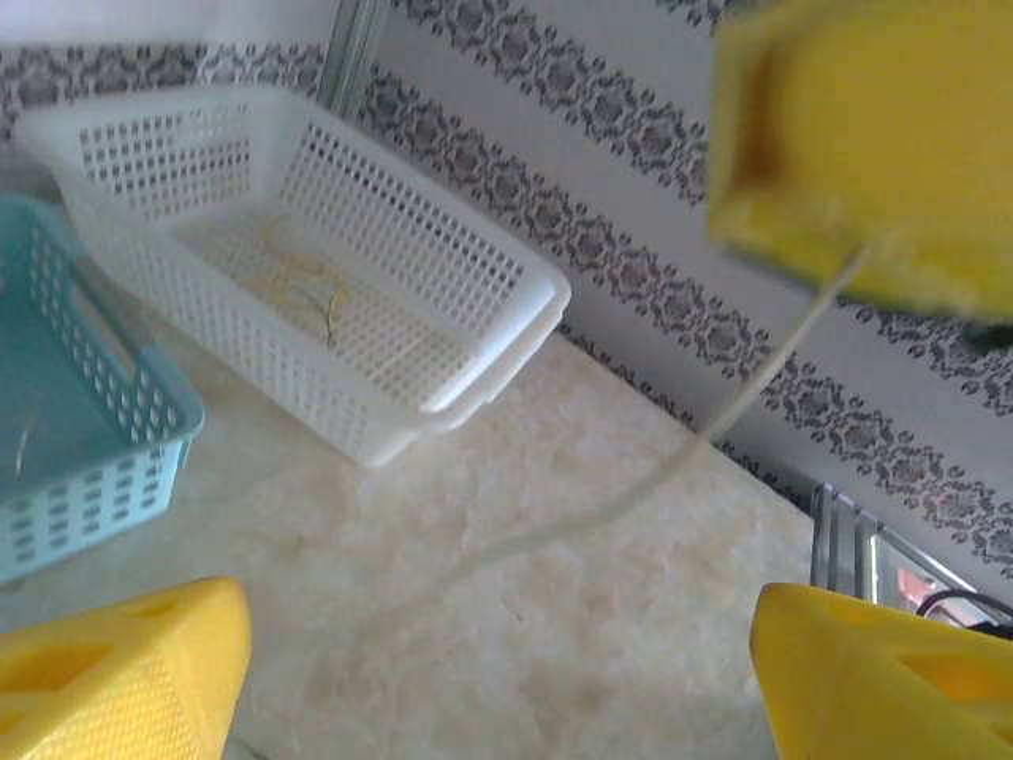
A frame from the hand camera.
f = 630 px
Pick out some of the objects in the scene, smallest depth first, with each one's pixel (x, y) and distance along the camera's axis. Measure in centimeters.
- blue plastic basket: [98, 425], 38.1 cm
- yellow string: [284, 284], 54.0 cm
- white plastic basket: [375, 306], 57.3 cm

